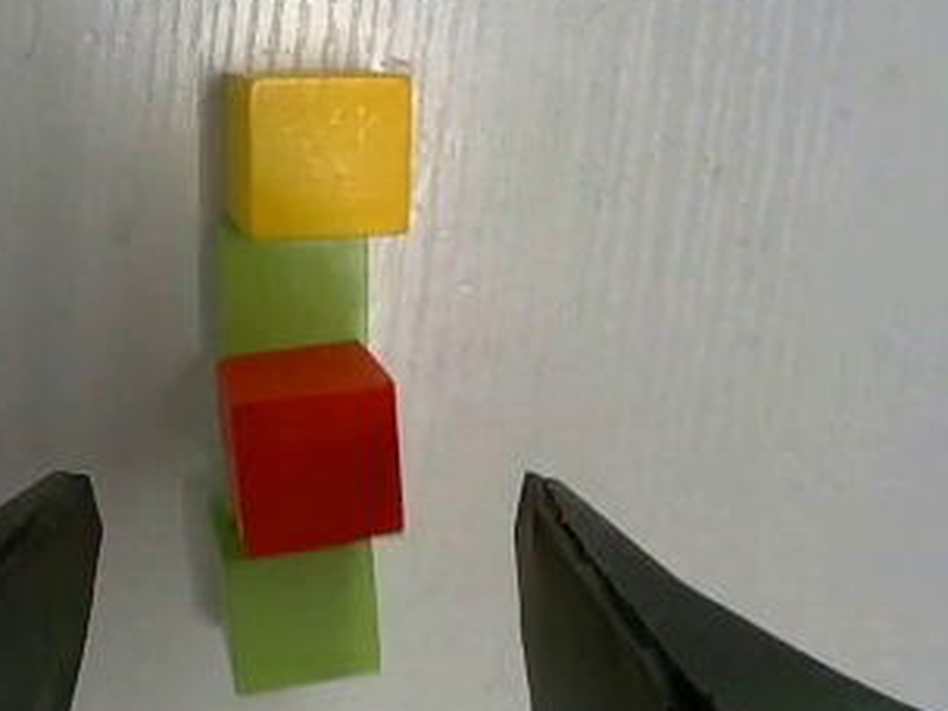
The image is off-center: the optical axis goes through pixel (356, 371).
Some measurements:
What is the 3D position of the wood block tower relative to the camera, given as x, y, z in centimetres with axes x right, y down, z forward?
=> -0.7, 1.0, 18.2
